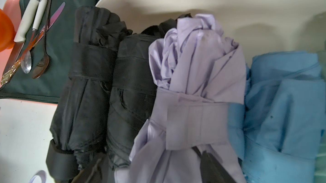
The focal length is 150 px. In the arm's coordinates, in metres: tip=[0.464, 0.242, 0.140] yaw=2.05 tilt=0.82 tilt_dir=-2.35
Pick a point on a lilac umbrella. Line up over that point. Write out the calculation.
Lilac umbrella: at (194, 92)
Where the gripper would land: (159, 157)
Offset right in the image ≈ 0.026 m
Offset up in the image ≈ 0.042 m
Image right, in the arm's axes = (cos(yaw), sin(yaw)) = (cos(2.05), sin(2.05)) = (-0.461, 0.887)
Image up, in the arm's axes = (-sin(yaw), cos(yaw)) = (-0.887, -0.461)
Move = offset right × image right + offset up × image up = 0.026 × (-0.461, 0.887) + 0.042 × (-0.887, -0.461) = (-0.049, 0.004) m
New position = tip + move = (0.464, 0.242) + (-0.049, 0.004) = (0.415, 0.246) m
Distance to move = √((-0.049)² + 0.004²) = 0.049 m
Lined up before the move (within 0.02 m)? 0.049 ≥ 0.02, so no
